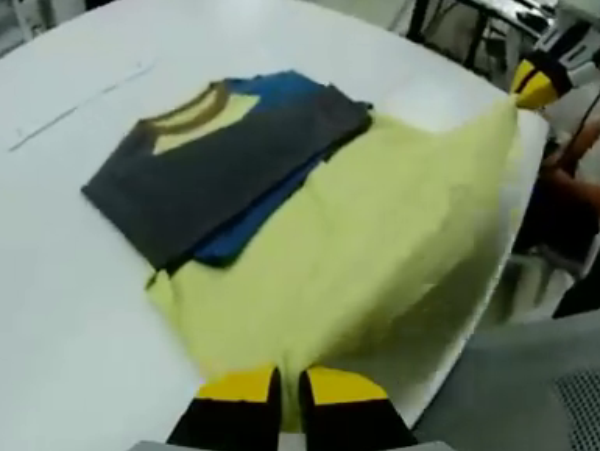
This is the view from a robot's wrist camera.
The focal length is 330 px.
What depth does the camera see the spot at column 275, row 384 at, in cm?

Estimated at 10.0 centimeters.

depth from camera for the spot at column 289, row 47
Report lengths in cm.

The spot at column 289, row 47 sits about 52.8 centimeters away.

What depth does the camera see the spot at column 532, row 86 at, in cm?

Roughly 23.6 centimeters from the viewpoint.

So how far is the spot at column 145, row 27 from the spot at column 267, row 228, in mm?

Close to 616 millimeters.

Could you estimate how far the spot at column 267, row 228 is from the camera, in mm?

Estimated at 294 millimeters.

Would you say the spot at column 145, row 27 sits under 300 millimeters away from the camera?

No.

